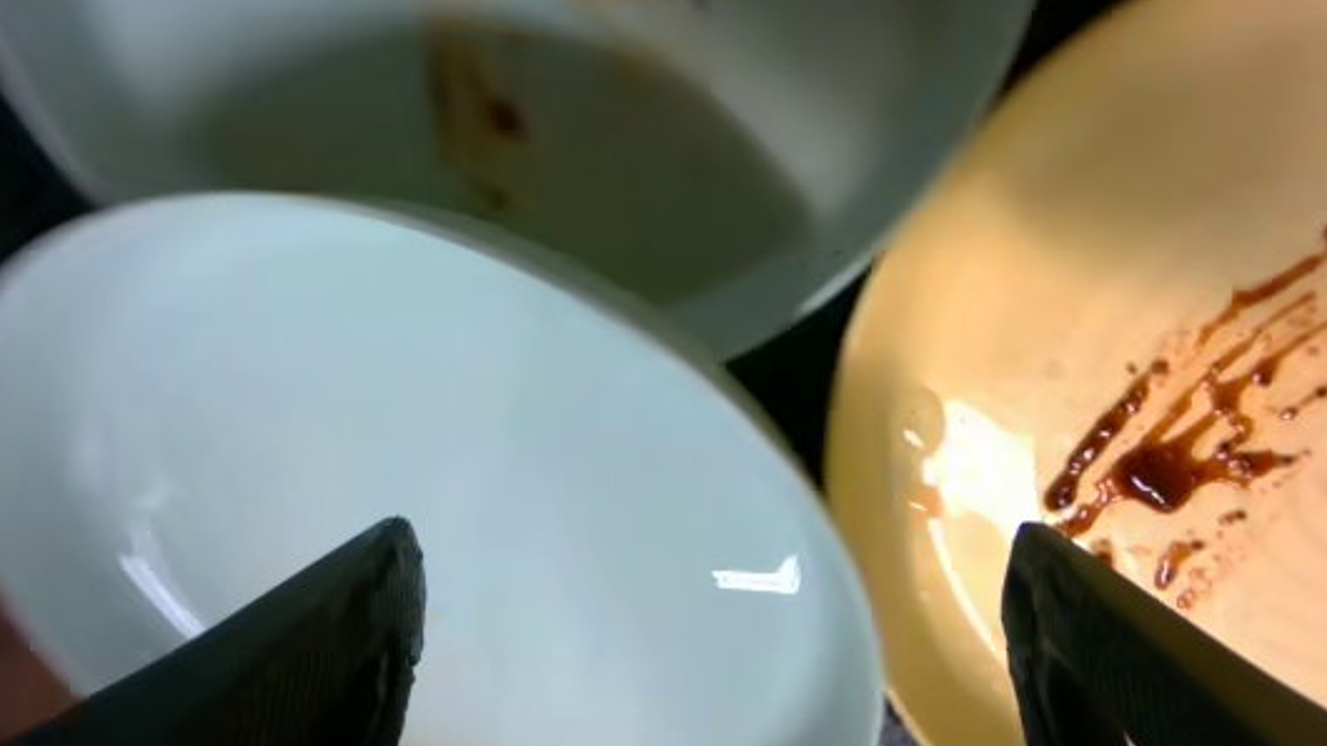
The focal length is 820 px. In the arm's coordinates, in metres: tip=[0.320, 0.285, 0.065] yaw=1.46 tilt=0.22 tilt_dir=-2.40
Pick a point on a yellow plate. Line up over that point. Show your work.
Yellow plate: pixel (1280, 98)
Spot straight below the gripper: (763, 380)
Offset right in the picture ~ 0.077 m
Offset up in the picture ~ 0.055 m
Picture right, in the arm's axes = (cos(yaw), sin(yaw)) = (cos(1.46), sin(1.46)) = (0.111, 0.994)
Picture up, in the arm's axes = (-sin(yaw), cos(yaw)) = (-0.994, 0.111)
Move = offset right * picture right + offset up * picture up = 0.077 * (0.111, 0.994) + 0.055 * (-0.994, 0.111) = (-0.046, 0.083) m
New position = tip + move = (0.320, 0.285) + (-0.046, 0.083) = (0.274, 0.368) m
Distance to move = sqrt((-0.046)**2 + 0.083**2) = 0.095 m
Lined up before moving (within 0.02 m)? 0.095 >= 0.02, so no
